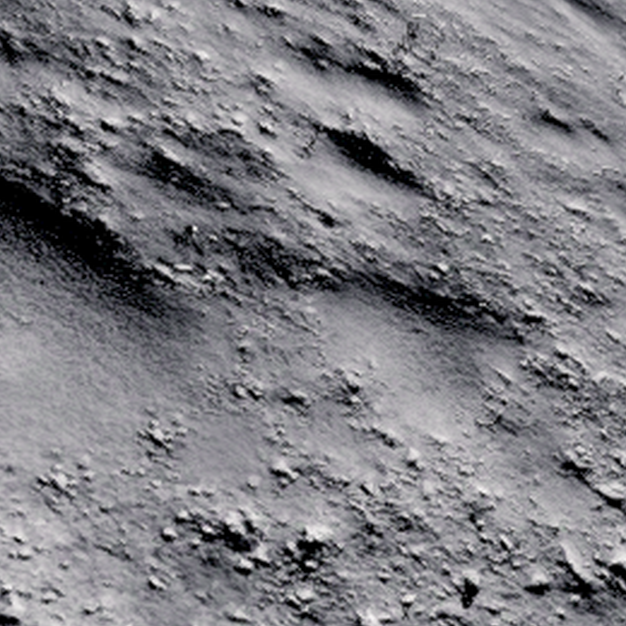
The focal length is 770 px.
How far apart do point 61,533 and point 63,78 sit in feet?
8.21

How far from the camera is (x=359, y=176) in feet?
14.1

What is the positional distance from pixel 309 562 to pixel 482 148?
11.2ft

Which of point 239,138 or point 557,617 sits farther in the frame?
point 239,138

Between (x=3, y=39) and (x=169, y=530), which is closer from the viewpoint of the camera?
(x=169, y=530)

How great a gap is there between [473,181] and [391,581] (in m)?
2.88

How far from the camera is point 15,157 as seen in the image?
11.3 feet

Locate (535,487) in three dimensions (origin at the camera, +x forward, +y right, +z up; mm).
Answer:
(3052, 915, -724)

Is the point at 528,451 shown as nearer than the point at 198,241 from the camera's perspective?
Yes

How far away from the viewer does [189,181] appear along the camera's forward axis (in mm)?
3737

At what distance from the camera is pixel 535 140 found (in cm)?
551

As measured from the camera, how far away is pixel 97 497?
2386 millimetres

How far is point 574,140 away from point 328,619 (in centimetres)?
445

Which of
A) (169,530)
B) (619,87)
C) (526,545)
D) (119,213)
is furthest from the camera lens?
(619,87)

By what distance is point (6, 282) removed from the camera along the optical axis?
115 inches

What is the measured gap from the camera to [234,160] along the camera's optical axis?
13.1 feet

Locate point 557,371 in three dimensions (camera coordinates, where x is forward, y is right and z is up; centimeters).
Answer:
(368, 118, -30)

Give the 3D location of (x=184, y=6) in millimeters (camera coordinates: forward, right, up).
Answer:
(4962, -749, 1750)

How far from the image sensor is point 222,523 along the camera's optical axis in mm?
2456

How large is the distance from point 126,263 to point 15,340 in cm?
62

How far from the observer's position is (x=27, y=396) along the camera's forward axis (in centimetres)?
258

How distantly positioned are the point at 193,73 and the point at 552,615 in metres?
3.32

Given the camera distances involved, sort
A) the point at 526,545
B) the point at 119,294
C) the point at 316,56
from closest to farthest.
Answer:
the point at 526,545 < the point at 119,294 < the point at 316,56
